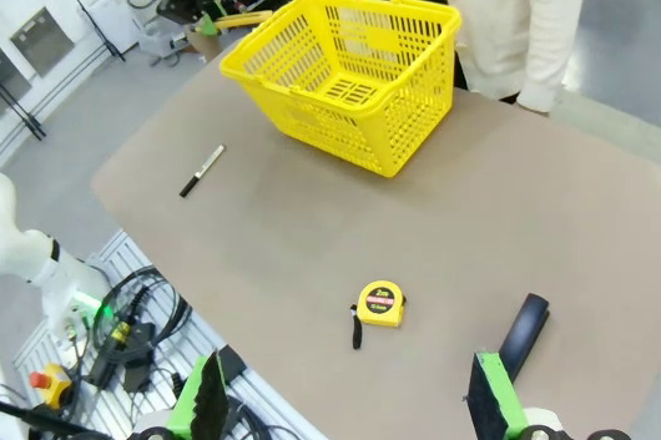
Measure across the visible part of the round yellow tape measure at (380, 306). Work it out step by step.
True size ≈ 7.4 cm
Opposite edges: (354, 321), (403, 294)
Apparent size = √((403 - 354)² + (321 - 294)²) = 56 px
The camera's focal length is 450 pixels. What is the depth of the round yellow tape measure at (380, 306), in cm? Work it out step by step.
Depth = focal length × true size / apparent size = 450 × 7.4 / 56 = 59.5 cm
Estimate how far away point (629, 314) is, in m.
0.484
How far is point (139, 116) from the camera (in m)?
2.907
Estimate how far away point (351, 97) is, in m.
0.859
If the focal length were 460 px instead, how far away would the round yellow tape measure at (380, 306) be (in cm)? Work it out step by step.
Depth = focal length × true size / apparent size = 460 × 7.4 / 56 = 60.8 cm
